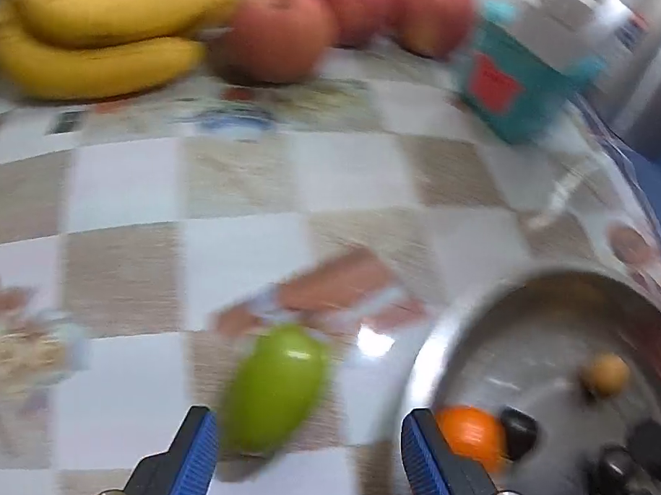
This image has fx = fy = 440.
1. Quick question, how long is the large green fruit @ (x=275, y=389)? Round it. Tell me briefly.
0.06 m end to end.
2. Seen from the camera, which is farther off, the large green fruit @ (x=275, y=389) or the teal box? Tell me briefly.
the teal box
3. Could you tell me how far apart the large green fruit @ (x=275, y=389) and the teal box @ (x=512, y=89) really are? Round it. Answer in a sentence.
They're about 0.26 m apart.
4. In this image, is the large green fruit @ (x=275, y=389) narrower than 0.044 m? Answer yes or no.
Yes
